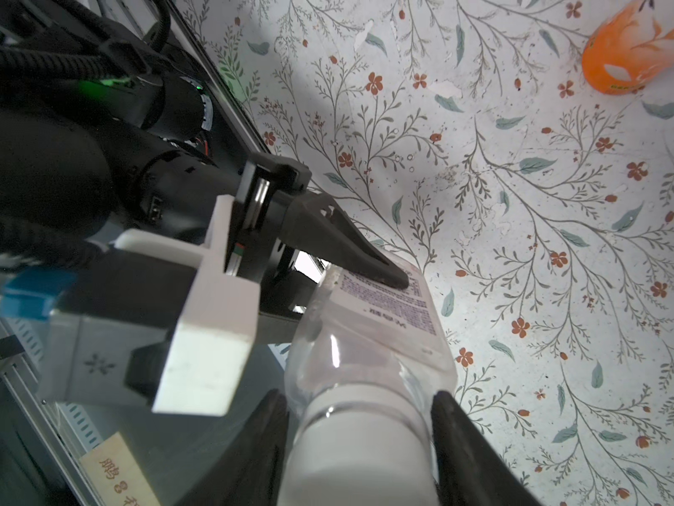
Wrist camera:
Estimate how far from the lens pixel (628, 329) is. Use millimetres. approximately 249 millimeters
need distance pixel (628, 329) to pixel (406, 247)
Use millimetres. approximately 222 millimeters
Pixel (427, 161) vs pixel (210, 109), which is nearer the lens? pixel (427, 161)
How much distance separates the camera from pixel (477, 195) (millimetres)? approximately 273 millimeters
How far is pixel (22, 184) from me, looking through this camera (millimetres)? approximately 117 millimeters
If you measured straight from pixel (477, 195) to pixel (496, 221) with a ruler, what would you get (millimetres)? approximately 31 millimeters
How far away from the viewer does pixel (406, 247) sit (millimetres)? approximately 300 millimeters
